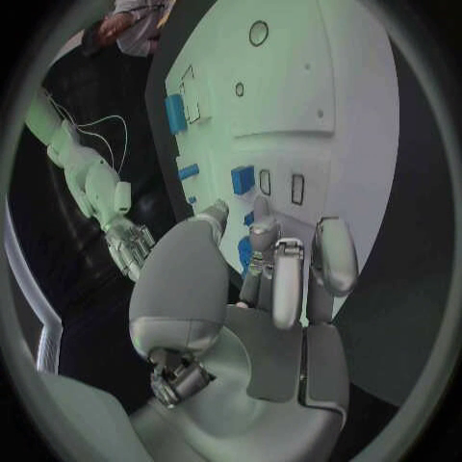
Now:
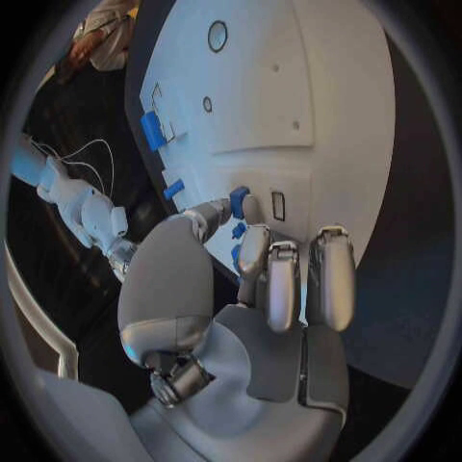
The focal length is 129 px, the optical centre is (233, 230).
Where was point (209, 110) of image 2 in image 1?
[240, 94]
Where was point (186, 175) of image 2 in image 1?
[202, 160]
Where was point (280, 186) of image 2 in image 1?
[300, 169]
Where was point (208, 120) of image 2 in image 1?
[237, 104]
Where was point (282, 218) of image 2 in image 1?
[299, 202]
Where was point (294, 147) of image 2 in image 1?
[315, 135]
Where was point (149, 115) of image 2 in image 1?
[173, 98]
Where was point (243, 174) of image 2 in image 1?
[265, 157]
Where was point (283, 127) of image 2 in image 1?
[308, 115]
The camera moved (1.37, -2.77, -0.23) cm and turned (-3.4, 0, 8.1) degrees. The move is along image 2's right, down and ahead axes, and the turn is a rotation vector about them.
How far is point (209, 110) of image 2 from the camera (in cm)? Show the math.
Same point in image 1: (240, 94)
Lens distortion: too large to triangulate
Estimated depth ≈ 10.3 cm
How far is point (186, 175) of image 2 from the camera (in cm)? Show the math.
Same point in image 1: (202, 160)
Lens distortion: too large to triangulate
Estimated depth ≈ 20.9 cm
